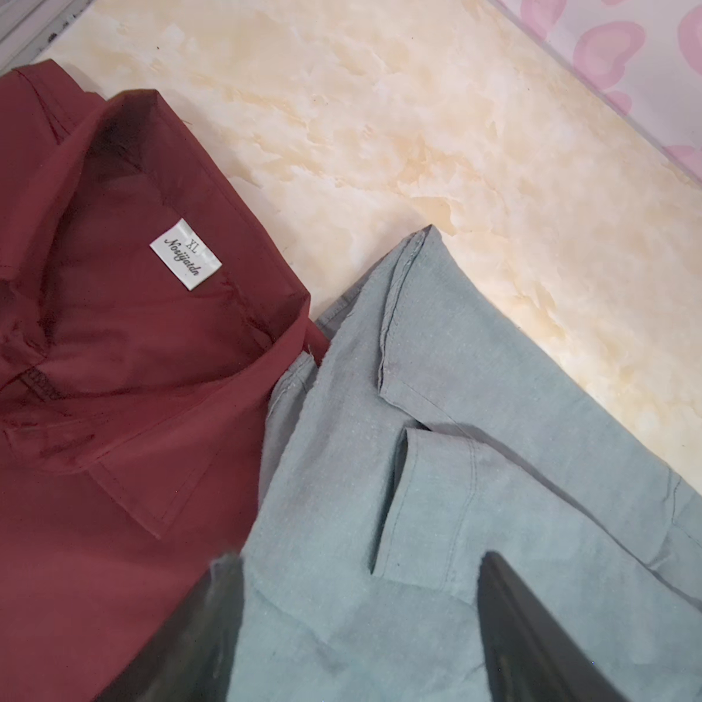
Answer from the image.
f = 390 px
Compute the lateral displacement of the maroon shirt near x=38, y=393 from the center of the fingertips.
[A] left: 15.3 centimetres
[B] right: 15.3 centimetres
[A]
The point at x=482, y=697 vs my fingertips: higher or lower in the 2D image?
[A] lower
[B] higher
[A]
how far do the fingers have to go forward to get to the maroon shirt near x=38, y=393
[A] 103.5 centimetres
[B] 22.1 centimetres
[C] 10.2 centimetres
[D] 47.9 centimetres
[C]
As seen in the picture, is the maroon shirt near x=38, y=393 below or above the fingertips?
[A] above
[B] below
[A]
